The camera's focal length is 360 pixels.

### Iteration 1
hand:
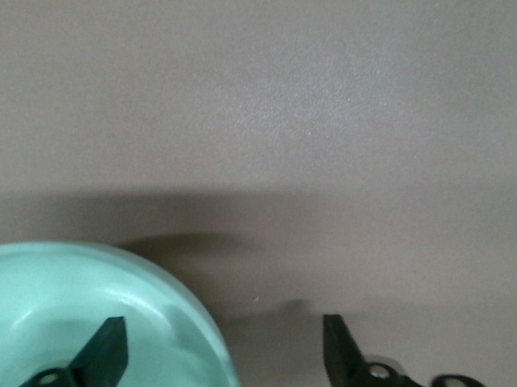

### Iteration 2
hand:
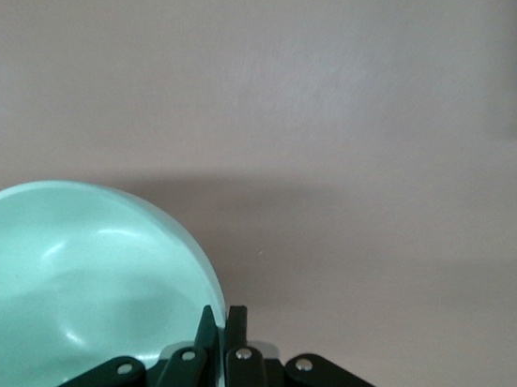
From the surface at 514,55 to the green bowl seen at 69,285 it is 0.316 m.
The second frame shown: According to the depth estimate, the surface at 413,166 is 0.266 m from the camera.
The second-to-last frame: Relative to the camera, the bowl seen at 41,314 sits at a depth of 0.157 m.
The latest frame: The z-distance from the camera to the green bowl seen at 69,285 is 0.177 m.
